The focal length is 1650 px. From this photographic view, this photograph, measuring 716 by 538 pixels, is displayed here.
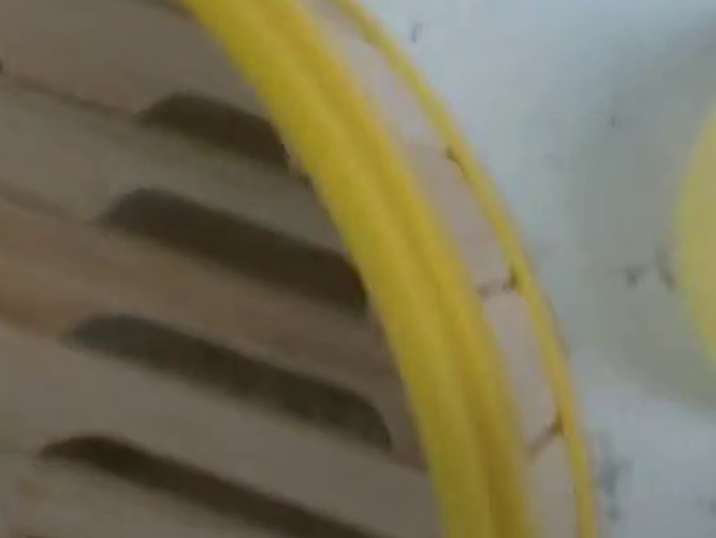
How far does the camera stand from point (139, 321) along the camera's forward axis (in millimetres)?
216

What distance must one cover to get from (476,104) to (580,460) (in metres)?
0.053

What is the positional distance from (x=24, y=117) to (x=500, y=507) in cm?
8.8

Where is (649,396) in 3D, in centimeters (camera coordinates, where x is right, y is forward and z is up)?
(4.1, 23.0, -1.8)

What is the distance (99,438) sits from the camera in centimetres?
21.8

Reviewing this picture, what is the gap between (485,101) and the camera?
0.775 ft

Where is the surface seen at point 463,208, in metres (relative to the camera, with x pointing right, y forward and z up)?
(0.013, 0.200, 0.007)

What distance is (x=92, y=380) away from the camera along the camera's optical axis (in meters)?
0.217

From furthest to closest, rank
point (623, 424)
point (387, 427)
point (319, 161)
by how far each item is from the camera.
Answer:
point (623, 424), point (387, 427), point (319, 161)

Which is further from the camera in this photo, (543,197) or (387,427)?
(543,197)

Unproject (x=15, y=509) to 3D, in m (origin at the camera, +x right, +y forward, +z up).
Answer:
(-0.043, 0.220, -0.031)

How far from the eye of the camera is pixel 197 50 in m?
0.211

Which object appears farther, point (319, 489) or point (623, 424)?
point (623, 424)

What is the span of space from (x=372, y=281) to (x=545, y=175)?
0.234 ft

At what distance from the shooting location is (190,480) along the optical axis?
0.709 ft

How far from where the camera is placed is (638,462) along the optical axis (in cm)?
23.0

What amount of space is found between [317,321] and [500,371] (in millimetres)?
39

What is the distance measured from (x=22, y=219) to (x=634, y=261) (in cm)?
8.2

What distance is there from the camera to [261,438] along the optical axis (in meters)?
0.211

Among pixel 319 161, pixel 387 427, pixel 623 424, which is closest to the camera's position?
pixel 319 161

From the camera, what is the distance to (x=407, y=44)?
0.783 ft

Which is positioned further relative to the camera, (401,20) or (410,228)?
(401,20)
